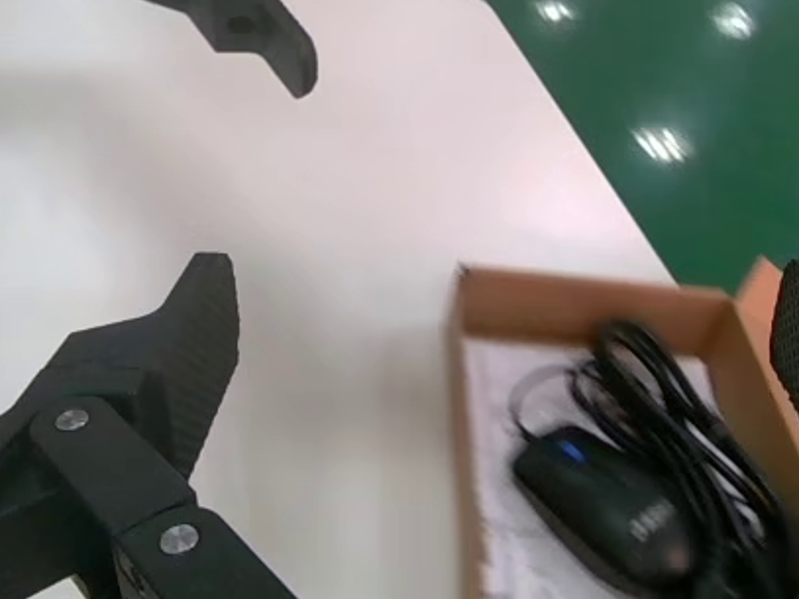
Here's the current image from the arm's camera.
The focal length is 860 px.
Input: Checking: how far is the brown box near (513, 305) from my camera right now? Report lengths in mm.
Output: Somewhere near 523mm.
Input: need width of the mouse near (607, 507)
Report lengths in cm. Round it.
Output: About 6cm across.
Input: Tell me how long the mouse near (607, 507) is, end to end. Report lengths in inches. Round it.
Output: My estimate is 4in.
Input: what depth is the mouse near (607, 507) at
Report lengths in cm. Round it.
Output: 42cm, roughly.
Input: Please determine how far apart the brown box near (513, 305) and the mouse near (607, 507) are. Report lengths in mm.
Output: They're about 141mm apart.
